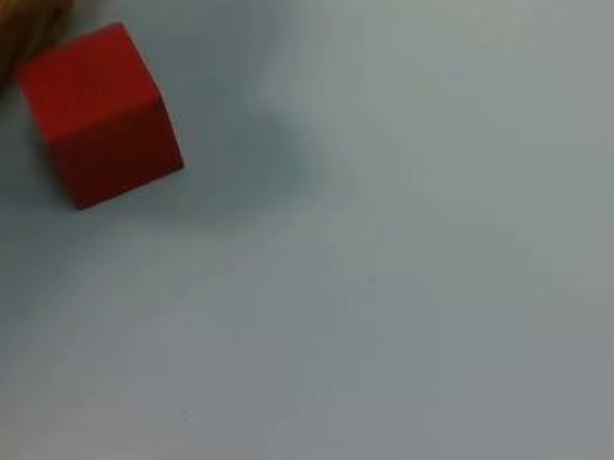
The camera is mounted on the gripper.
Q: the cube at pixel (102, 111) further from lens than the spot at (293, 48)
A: no
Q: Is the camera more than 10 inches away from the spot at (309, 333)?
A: yes
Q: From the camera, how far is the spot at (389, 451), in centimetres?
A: 40.8 centimetres
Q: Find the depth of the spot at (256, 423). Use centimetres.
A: 41.9 centimetres
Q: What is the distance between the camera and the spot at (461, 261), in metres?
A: 0.450 metres
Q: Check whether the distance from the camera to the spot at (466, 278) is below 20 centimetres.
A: no
